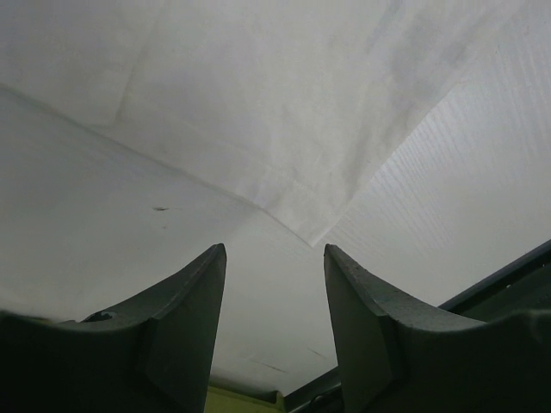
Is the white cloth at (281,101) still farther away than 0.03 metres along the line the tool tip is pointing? Yes
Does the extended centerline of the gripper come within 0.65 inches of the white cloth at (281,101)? No
